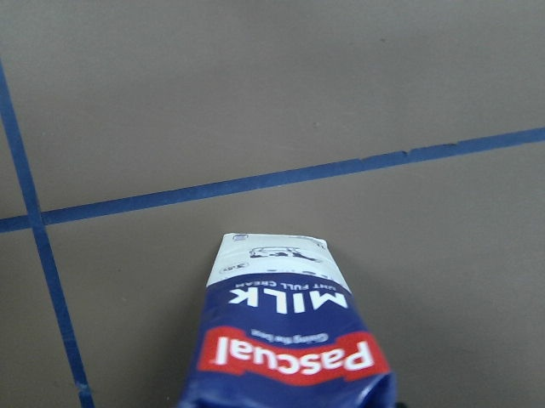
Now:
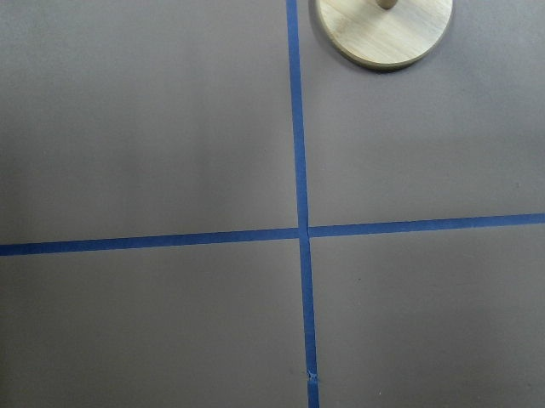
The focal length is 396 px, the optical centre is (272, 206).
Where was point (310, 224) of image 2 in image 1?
[42, 209]
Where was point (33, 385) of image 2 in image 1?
out of view
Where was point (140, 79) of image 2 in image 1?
out of view
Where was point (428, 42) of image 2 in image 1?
out of view
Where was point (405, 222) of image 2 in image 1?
[168, 191]
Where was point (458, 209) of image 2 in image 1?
[237, 167]
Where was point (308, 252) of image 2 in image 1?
[48, 244]
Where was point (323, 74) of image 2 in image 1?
out of view
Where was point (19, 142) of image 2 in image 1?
out of view
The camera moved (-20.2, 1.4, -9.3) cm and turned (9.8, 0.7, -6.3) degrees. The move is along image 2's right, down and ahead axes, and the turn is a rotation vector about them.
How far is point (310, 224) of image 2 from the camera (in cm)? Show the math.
Match in image 1: (42, 209)
Lens distortion: small
Without the rotation = (42, 209) rotated by (-9.8, -0.7, 6.3) degrees = (30, 251)
Parallax in x = 30 - 310 = -280 px
Pixels from centre = 30 - 272 = -242 px
Depth = (focal length · move right - pixels from centre · move ahead) / parallax = (396 · (-20.2) - (-242) · (-9.3)) / (-280) = (-7999.2 - 2250.6) / (-280) = -10249.8 / (-280) = 36.6 cm
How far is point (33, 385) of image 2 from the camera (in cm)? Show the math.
Match in image 1: out of view, so can't triangulate
Estimated depth ≈ 35.6 cm
